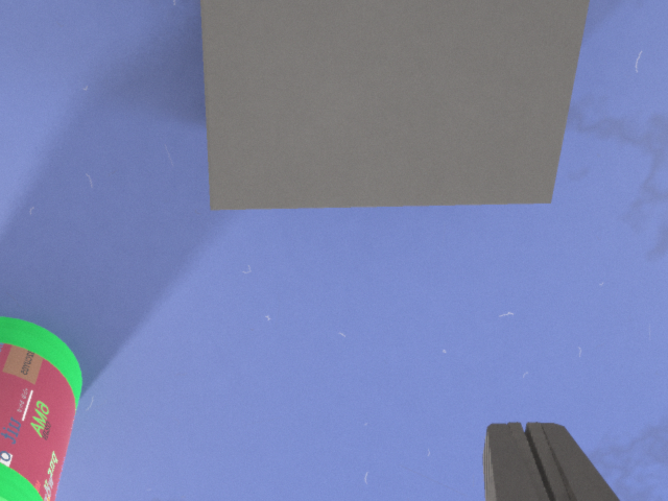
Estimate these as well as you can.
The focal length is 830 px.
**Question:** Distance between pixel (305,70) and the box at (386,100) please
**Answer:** 22 millimetres

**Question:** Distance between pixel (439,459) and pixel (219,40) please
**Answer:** 222 millimetres

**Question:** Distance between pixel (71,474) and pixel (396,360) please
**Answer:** 141 millimetres

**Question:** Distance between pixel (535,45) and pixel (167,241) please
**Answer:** 142 millimetres

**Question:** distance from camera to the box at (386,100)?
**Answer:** 207 millimetres

